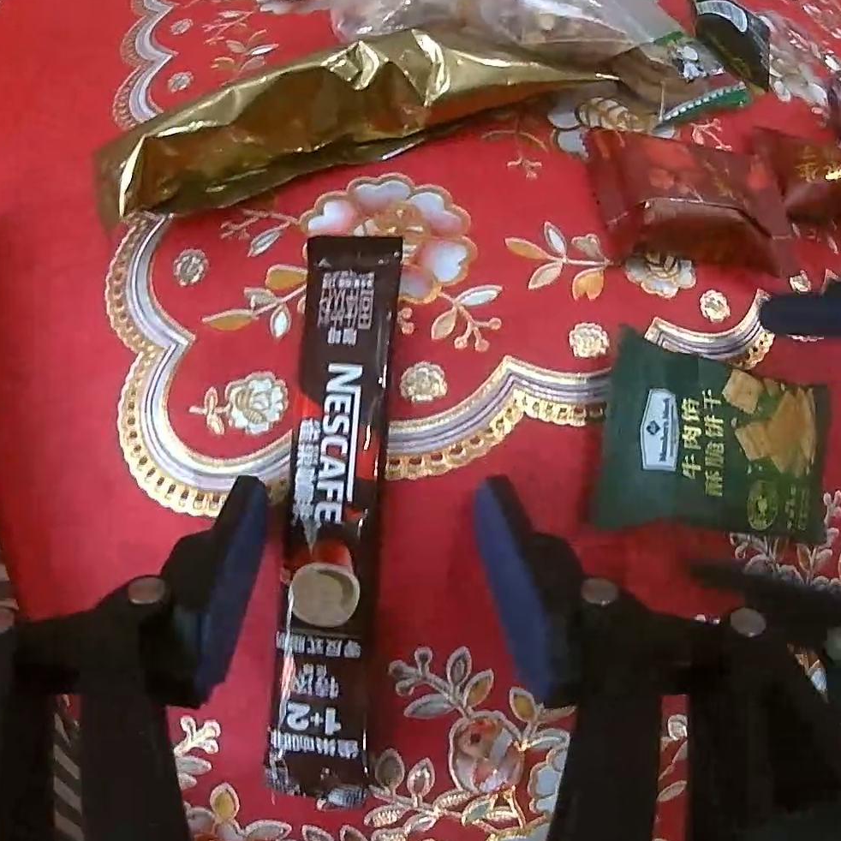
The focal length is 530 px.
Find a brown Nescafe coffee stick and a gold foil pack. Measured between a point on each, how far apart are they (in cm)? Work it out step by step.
Brown Nescafe coffee stick: pixel (315, 751), depth ≈ 9.6 cm
Gold foil pack: pixel (372, 98), depth ≈ 14.4 cm
Gap in the image plane ≈ 16.9 cm
Depth gap = 14.4 - 9.6 = 4.8 cm
Straight-line distance = sqrt(gap in the image plane^2 + depth gap^2) = sqrt(16.9^2 + 4.8^2) = 17.6 cm
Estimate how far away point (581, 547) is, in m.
0.121
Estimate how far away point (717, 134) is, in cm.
17.0
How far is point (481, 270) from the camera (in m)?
0.147
